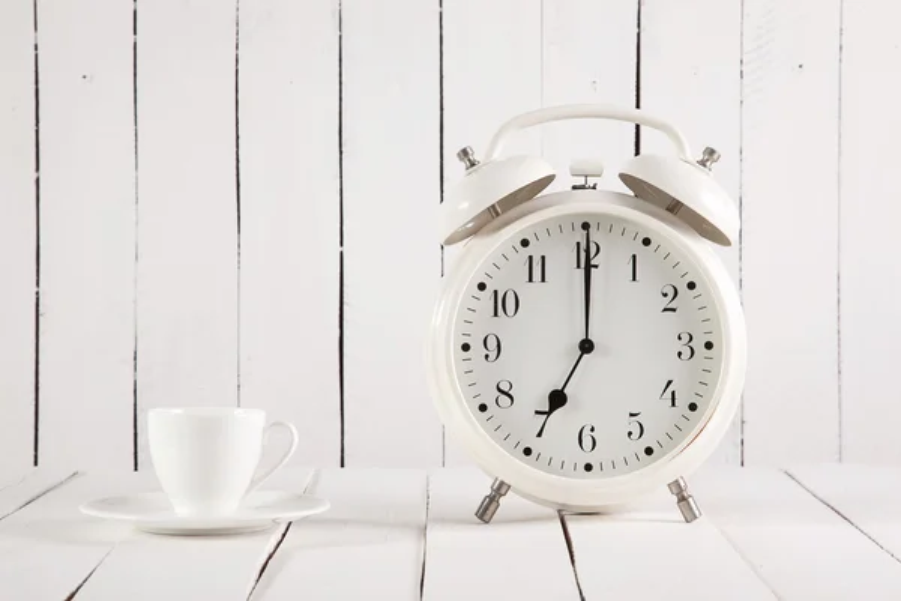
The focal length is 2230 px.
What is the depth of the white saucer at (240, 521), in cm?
108.7
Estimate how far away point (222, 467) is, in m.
1.09
